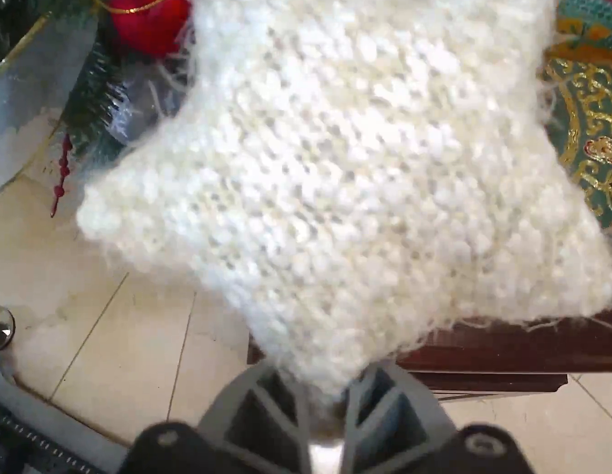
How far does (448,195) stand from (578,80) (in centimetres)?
32.7

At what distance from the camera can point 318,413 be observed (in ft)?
0.316

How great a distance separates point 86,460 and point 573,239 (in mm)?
878

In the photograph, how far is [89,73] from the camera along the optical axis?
11.53 inches

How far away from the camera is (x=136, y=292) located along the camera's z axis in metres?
0.956

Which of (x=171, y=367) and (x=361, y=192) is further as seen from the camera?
(x=171, y=367)

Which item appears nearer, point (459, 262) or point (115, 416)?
point (459, 262)

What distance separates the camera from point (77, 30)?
0.842 ft

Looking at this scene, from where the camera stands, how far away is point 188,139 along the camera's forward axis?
0.270 feet

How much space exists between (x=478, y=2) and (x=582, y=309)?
0.069 meters

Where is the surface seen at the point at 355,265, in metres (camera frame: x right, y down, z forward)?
(0.009, 0.005, 0.081)

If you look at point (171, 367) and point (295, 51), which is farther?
point (171, 367)

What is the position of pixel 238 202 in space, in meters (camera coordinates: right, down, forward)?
(-0.012, -0.006, 0.079)

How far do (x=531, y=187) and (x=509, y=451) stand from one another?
4.9 cm

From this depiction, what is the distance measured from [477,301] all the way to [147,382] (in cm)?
91.7

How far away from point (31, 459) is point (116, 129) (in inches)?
25.52

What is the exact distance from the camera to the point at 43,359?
2.938ft

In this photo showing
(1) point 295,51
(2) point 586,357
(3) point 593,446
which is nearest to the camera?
(1) point 295,51

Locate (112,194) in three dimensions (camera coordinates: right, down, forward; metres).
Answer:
(-0.040, -0.009, 0.090)

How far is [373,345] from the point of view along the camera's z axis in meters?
0.091

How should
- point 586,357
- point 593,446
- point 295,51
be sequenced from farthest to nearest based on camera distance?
point 593,446 → point 586,357 → point 295,51

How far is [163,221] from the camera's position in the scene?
85 millimetres

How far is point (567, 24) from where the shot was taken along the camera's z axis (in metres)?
0.158
